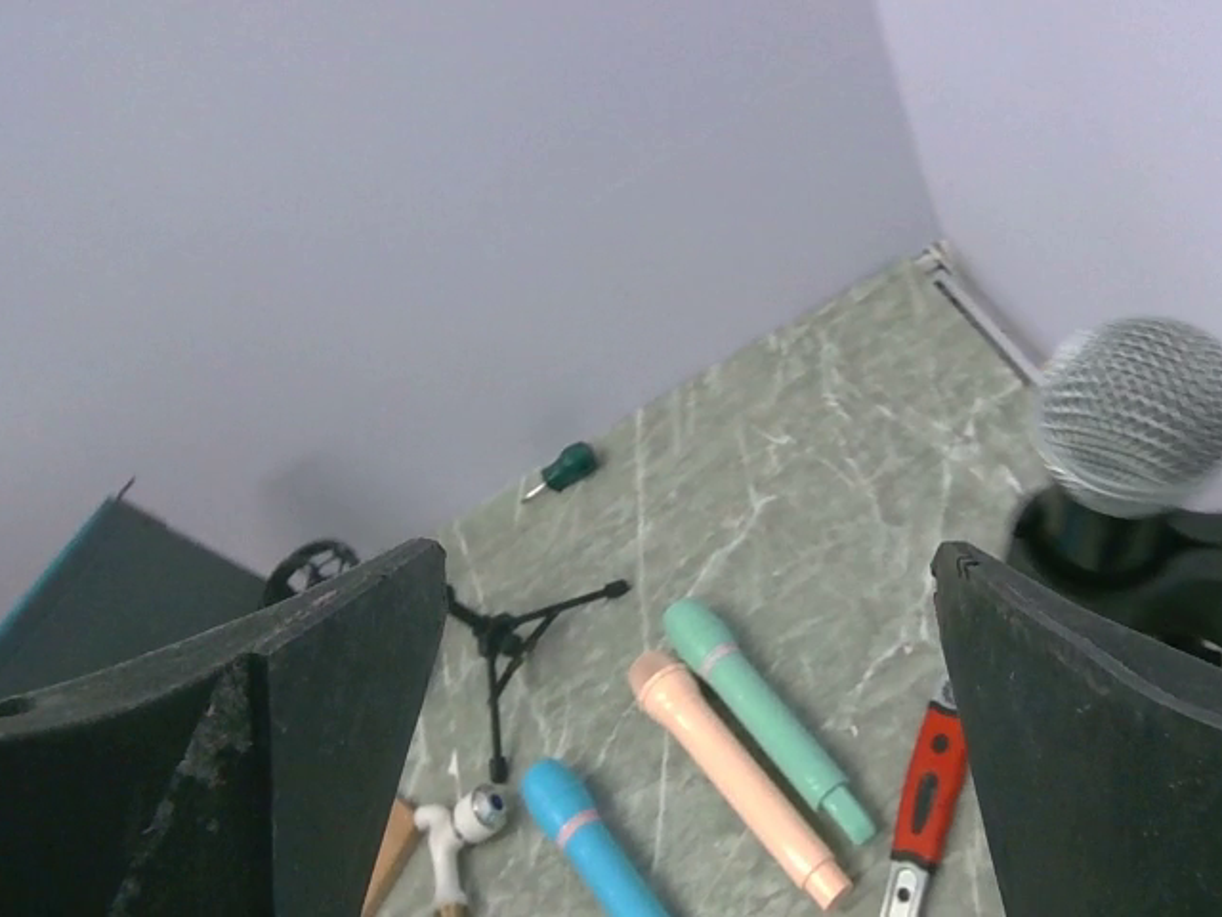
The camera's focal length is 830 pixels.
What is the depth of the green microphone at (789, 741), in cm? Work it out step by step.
Actual size ≈ 23.1 cm
Edge pixels: (672, 605), (872, 836)
Size in the image = sqrt((872 - 672)^2 + (836 - 605)^2) = 306 px
Distance from the camera = focal length * actual size / size in the image = 830 * 23.1 / 306 = 62.7 cm
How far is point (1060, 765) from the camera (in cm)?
9.4
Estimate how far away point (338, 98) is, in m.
0.61
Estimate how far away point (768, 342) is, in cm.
87.3
